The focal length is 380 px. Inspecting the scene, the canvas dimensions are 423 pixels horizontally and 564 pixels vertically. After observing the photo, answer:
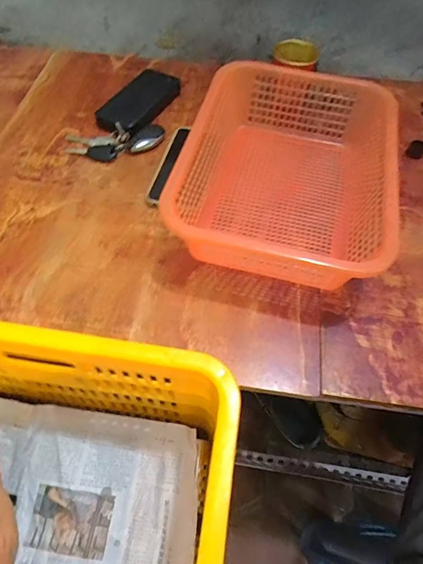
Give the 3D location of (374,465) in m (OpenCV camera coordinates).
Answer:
(0.387, 0.436, 0.903)

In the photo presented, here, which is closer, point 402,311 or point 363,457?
point 402,311

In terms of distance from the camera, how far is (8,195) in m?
0.524

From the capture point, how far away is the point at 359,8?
1.716 feet

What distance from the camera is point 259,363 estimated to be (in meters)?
0.414

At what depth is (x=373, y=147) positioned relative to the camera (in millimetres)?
524

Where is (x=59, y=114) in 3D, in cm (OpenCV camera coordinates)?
(-24.9, -27.5, 62.3)

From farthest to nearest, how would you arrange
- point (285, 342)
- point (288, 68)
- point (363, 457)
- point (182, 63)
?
1. point (363, 457)
2. point (182, 63)
3. point (288, 68)
4. point (285, 342)

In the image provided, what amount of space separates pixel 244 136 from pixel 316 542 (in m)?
0.806

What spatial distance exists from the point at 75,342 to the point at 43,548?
0.904ft

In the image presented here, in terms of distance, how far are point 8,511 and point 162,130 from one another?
0.547 meters

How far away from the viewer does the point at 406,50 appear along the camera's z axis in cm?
62.6

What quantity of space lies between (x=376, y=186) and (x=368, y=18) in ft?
0.879

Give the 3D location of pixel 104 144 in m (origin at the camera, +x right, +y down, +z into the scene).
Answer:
(-0.162, -0.208, 0.576)

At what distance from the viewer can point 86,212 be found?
0.513m

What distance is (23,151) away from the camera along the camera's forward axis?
1.877 feet

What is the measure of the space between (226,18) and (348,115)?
27.1cm

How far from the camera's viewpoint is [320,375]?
0.408 meters

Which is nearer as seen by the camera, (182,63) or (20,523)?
(20,523)

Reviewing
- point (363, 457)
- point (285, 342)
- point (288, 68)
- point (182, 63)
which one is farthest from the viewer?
point (363, 457)

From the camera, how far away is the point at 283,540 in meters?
0.877

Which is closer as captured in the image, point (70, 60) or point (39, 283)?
point (39, 283)

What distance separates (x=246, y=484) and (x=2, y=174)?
0.852m
